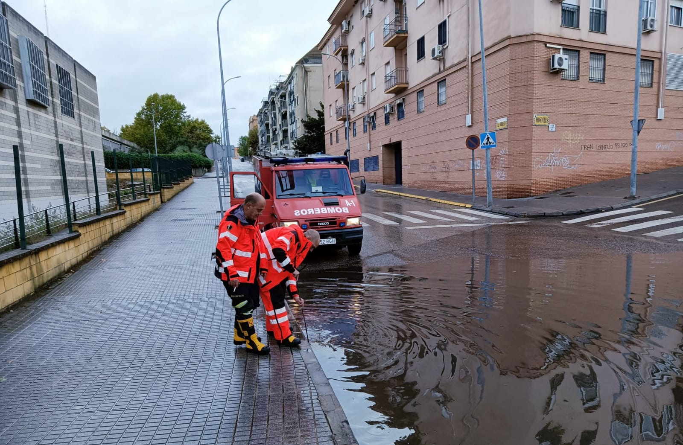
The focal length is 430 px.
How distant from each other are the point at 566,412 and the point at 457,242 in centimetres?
725

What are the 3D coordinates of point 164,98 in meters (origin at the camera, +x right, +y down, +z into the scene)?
(-30.99, -21.70, 74.31)

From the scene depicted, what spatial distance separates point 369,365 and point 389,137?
27.0 meters

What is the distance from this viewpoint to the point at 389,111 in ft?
94.9

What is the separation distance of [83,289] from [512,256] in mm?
7832

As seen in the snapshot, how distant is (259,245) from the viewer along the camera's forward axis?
432 centimetres

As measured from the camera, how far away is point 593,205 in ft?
46.3

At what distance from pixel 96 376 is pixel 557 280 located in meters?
6.29

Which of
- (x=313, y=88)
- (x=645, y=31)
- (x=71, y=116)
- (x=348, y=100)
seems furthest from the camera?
(x=313, y=88)

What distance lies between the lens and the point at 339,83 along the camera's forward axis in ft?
128

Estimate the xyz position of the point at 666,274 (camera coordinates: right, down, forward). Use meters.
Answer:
(5.06, 0.82, 6.63)

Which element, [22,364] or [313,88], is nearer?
[22,364]

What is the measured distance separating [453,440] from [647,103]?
22778 mm

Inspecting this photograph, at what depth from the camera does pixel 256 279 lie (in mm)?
4312

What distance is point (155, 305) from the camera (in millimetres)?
6035

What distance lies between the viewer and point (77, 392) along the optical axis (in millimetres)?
3633

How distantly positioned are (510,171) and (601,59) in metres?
6.61

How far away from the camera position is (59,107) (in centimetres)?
1485

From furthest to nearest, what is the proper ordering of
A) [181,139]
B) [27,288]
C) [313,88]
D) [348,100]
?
[181,139] → [313,88] → [348,100] → [27,288]

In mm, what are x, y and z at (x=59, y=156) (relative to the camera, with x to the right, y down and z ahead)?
(-9549, -2223, 14383)

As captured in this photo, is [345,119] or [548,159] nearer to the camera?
[548,159]

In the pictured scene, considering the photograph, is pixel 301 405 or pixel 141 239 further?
pixel 141 239

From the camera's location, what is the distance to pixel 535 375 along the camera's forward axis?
367 centimetres
